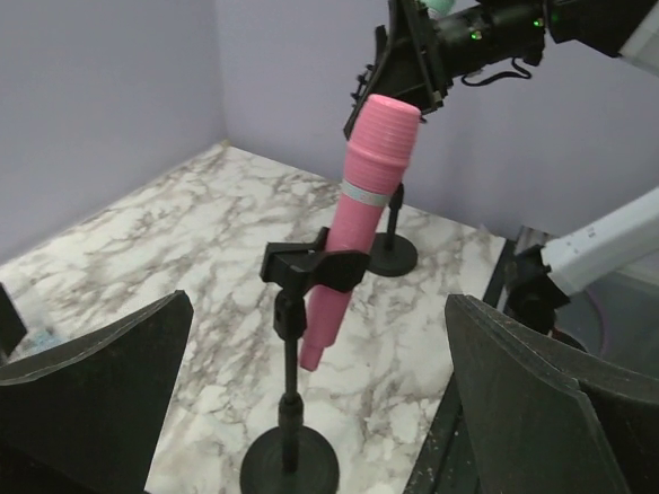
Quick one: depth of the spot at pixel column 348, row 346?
0.638 meters.
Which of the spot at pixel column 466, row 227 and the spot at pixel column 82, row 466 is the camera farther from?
The spot at pixel column 466, row 227.
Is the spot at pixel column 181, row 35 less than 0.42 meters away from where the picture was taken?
No.
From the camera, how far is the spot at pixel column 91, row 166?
0.828 meters.
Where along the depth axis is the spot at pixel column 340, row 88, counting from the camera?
0.925 meters.
